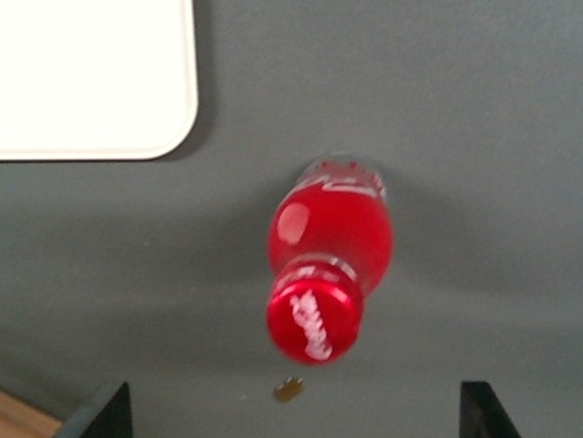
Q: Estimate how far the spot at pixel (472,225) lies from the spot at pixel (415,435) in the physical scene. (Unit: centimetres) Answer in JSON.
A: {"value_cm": 14.5}
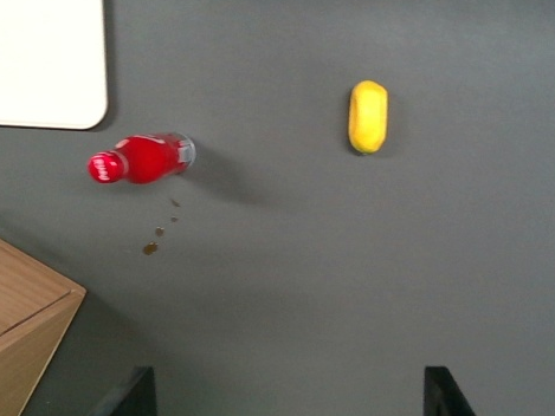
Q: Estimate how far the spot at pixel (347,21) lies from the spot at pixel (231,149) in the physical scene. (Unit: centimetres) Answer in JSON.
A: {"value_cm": 20.7}
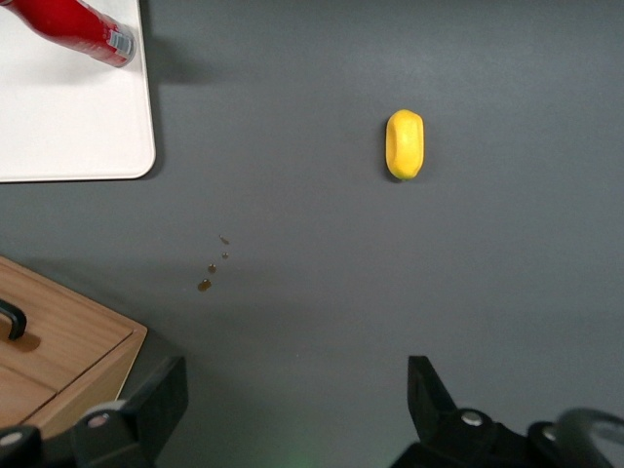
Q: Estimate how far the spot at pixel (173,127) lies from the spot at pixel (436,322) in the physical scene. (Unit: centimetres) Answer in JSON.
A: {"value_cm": 44.6}
